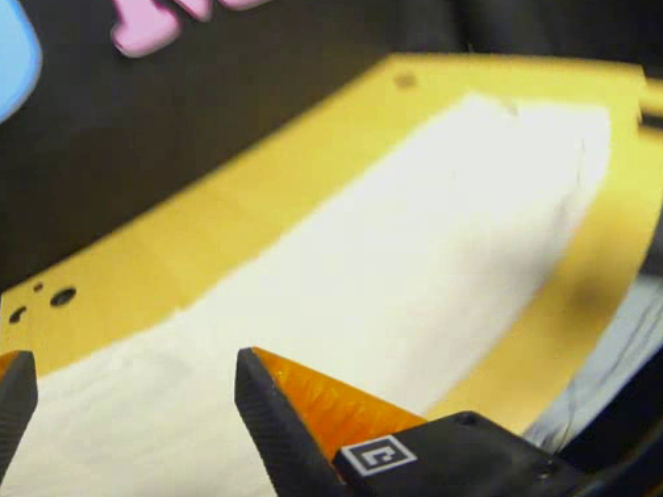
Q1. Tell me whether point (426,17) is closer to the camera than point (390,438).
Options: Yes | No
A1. No

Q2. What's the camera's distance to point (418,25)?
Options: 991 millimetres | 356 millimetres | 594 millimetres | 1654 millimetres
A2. 991 millimetres

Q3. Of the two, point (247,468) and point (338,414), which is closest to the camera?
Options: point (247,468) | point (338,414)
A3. point (338,414)

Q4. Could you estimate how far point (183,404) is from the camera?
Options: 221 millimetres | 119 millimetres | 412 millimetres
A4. 412 millimetres

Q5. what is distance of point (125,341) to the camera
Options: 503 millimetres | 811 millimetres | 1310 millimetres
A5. 503 millimetres

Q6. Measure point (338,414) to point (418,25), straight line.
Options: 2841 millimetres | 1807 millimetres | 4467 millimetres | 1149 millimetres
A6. 1149 millimetres

